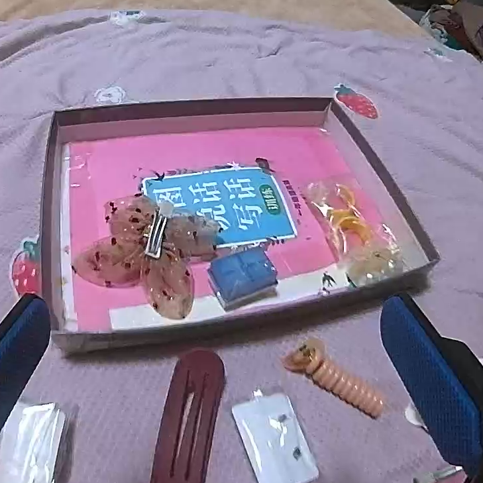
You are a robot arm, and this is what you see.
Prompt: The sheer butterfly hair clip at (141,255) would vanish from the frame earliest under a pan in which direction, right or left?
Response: right

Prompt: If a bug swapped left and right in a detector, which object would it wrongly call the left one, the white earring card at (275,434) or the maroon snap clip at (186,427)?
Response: the white earring card

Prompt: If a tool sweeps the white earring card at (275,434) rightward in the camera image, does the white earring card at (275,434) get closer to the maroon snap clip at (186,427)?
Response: no

